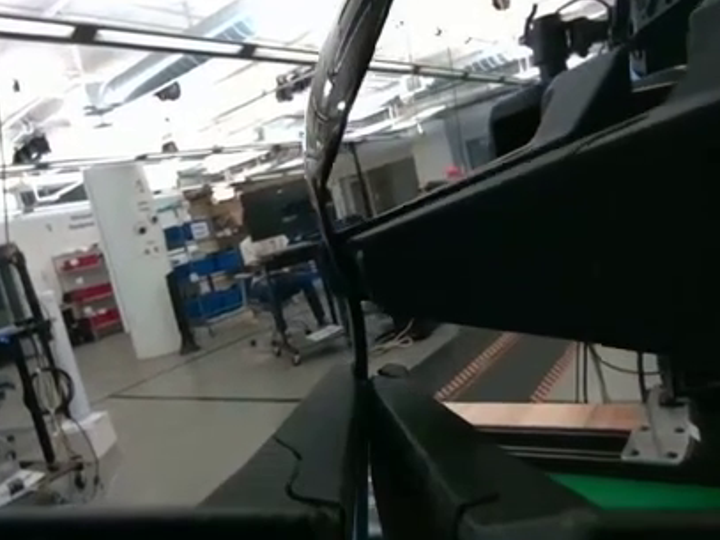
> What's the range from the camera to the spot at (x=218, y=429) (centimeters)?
356.0 cm.
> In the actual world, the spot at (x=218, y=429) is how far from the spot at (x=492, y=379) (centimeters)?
171.4 cm.
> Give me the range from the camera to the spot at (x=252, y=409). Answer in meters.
3.801 m.
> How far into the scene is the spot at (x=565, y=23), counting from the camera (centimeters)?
97.6 cm.
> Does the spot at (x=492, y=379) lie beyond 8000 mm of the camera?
Nope.
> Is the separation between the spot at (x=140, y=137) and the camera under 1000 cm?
Yep.
